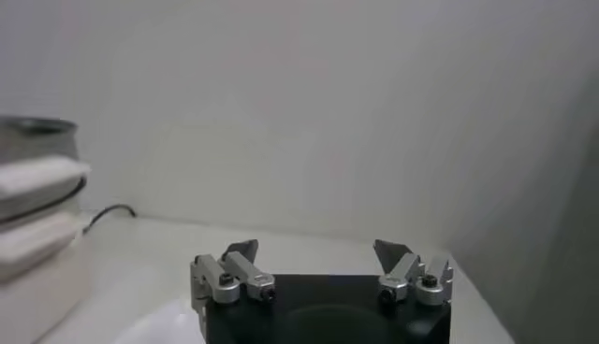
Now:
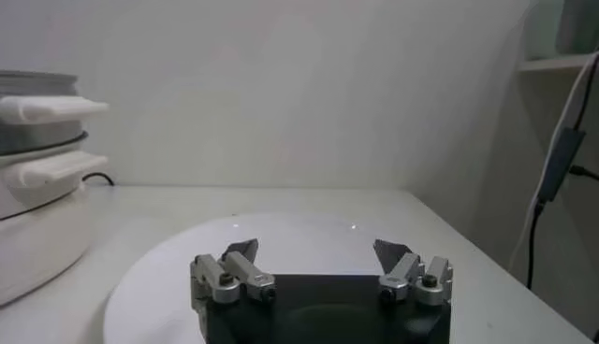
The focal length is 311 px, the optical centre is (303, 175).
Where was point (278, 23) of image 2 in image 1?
[304, 57]
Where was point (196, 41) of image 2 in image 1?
[217, 76]
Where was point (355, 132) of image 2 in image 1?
[388, 178]
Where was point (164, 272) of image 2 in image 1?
out of view
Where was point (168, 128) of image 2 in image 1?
[187, 164]
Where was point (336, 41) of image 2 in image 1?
[370, 77]
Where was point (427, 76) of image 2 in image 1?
[480, 117]
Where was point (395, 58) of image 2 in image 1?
[440, 96]
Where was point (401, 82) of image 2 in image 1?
[446, 124]
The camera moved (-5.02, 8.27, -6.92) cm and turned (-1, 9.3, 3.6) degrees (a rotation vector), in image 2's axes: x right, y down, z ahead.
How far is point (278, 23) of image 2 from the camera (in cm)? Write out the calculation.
In image 1: (304, 57)
Lens distortion: small
Without the rotation = (304, 57) rotated by (1, -9.3, -3.6) degrees = (245, 51)
Disparity in x = 245 − 278 = -33 px
Pixels from centre = 245 − 303 = -58 px
Depth = (focal length × move right − pixels from centre × move ahead) ÷ disparity = (311 × (-5.02) − (-58) × (-6.92)) ÷ (-33) = (-1561.22 − 401.36) ÷ (-33) = -1962.58 ÷ (-33) = 59.5 cm
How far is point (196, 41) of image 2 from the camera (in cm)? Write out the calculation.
In image 1: (217, 76)
Lens distortion: small
Without the rotation = (217, 76) rotated by (1, -9.3, -3.6) degrees = (152, 71)
Disparity in x = 152 − 196 = -44 px
Pixels from centre = 152 − 303 = -151 px
Depth = (focal length × move right − pixels from centre × move ahead) ÷ disparity = (311 × (-5.02) − (-151) × (-6.92)) ÷ (-44) = (-1561.22 − 1044.92) ÷ (-44) = -2606.14 ÷ (-44) = 59.2 cm
